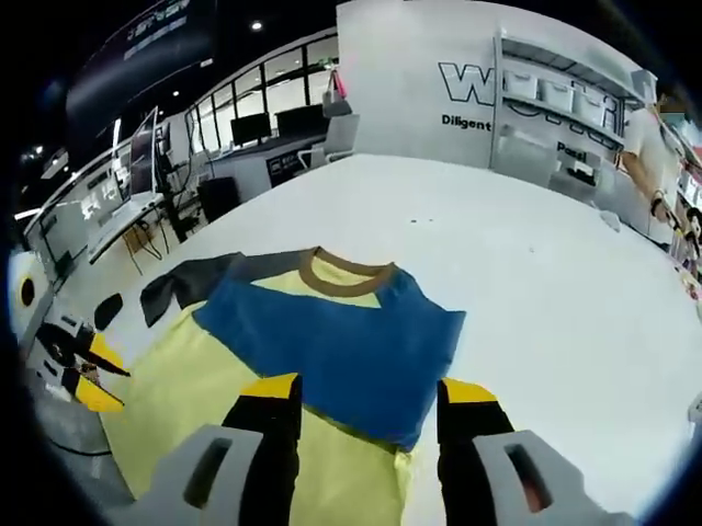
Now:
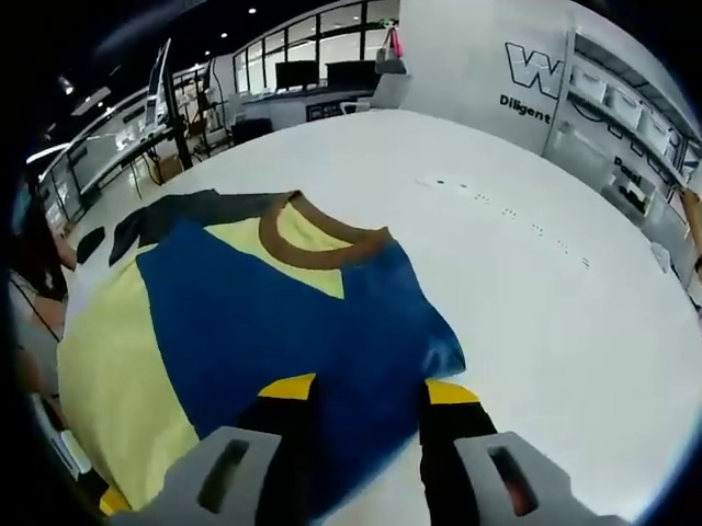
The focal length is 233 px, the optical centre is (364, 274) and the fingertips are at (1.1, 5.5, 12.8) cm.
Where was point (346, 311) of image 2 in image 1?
[386, 318]
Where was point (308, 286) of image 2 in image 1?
[357, 306]
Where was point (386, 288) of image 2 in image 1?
[406, 297]
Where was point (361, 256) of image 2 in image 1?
[383, 282]
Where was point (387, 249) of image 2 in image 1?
[398, 275]
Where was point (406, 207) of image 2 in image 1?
[398, 243]
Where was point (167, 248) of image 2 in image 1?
[223, 302]
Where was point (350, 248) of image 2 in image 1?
[373, 279]
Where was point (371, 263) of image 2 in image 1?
[391, 285]
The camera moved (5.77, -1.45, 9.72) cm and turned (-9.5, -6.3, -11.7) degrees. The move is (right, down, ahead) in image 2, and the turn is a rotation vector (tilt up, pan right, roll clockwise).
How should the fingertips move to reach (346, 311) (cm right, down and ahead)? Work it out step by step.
Match in image 1: (386, 318)
Lens distortion: small
With the camera's turn undone = (386, 318) rotated by (9.5, 6.3, 11.7) degrees = (406, 286)
Parallax in x = 406 - 346 = 60 px
Pixels from centre = 406 - 364 = 42 px
Depth = (focal length · move right - pixels from centre · move ahead) / parallax = (233 · 5.77 - 42 · 9.72) / 60 = (1344.41 - 408.24) / 60 = 936.17 / 60 = 15.6 cm
Right of the camera = (x - centre x) · depth / focal length = (346 - 364) · 15.6 / 233 = -1.2 cm
Down from the camera = (y - centre y) · depth / focal length = (311 - 274) · 15.6 / 233 = 2.5 cm
Offset = (right, down, depth) - fingertips = (-1.2, 2.5, 15.6) - (1.1, 5.5, 12.8) = (-2.3, -3.0, 2.8) cm
Between the fingers? no
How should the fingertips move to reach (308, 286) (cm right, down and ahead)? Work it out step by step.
Match in image 1: (357, 306)
Lens distortion: small
With the camera's turn undone = (357, 306) rotated by (9.5, 6.3, 11.7) degrees = (380, 268)
Parallax in x = 380 - 308 = 72 px
Pixels from centre = 380 - 364 = 16 px
Depth = (focal length · move right - pixels from centre · move ahead) / parallax = (233 · 5.77 - 16 · 9.72) / 72 = (1344.41 - 155.52) / 72 = 1188.89 / 72 = 16.5 cm
Right of the camera = (x - centre x) · depth / focal length = (308 - 364) · 16.5 / 233 = -4.0 cm
Down from the camera = (y - centre y) · depth / focal length = (286 - 274) · 16.5 / 233 = 0.8 cm
Offset = (right, down, depth) - fingertips = (-4.0, 0.8, 16.5) - (1.1, 5.5, 12.8) = (-5.1, -4.7, 3.7) cm
Between the fingers? no
